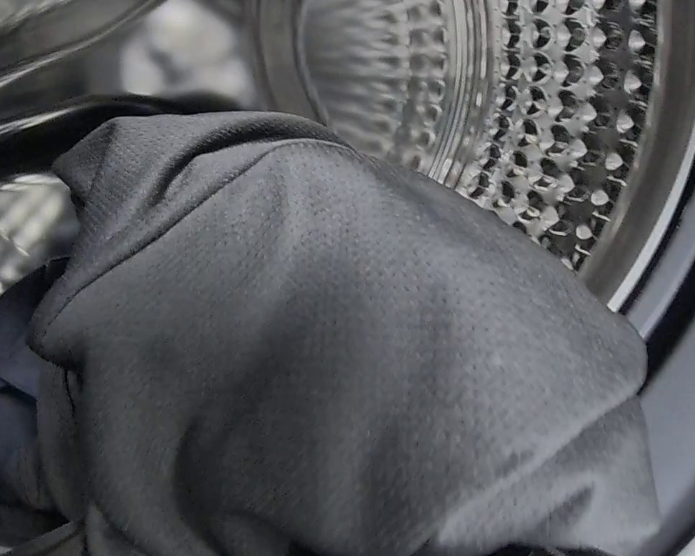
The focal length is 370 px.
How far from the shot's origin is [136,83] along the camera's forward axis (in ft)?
0.633

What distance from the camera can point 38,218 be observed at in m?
0.209

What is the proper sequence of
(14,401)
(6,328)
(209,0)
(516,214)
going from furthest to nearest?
(516,214) > (209,0) > (6,328) > (14,401)

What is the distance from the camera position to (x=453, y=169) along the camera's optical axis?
34.5 cm

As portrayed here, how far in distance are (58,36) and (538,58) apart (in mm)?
327

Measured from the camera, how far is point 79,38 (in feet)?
0.532

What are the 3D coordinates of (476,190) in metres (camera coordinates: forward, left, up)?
(0.327, -0.115, 0.079)

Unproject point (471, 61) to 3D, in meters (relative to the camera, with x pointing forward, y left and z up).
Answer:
(0.311, -0.115, 0.196)

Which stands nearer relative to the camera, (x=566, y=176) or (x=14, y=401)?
(x=14, y=401)

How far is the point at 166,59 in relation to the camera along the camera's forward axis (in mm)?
193

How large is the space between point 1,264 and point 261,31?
24.4 centimetres

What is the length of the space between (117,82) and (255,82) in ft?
0.278

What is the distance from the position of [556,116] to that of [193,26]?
0.256m

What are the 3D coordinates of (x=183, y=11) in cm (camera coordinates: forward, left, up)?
(18.1, 8.9, 16.0)

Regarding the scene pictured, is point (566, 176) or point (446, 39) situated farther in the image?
point (446, 39)

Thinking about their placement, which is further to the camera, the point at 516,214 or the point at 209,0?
the point at 516,214

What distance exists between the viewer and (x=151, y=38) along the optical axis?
7.16 inches

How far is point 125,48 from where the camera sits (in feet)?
0.584

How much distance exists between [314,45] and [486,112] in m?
0.167

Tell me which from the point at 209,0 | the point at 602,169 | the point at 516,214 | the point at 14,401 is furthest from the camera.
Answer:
the point at 516,214

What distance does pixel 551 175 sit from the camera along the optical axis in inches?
10.59

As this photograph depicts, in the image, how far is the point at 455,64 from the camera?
324 millimetres

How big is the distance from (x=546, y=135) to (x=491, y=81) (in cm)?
7.4
